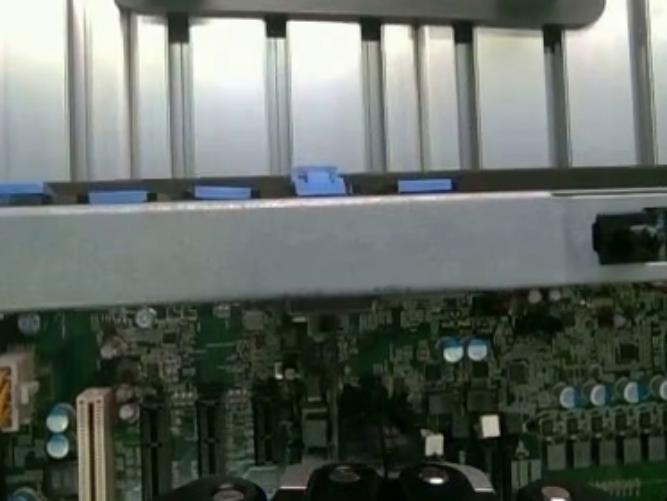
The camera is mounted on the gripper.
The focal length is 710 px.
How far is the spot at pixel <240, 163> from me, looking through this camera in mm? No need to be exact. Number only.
288
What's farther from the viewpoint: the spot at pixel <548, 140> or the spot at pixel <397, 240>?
spot at pixel <548, 140>
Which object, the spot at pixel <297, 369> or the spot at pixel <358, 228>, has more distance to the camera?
spot at pixel <297, 369>
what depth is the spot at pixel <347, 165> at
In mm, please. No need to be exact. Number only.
291
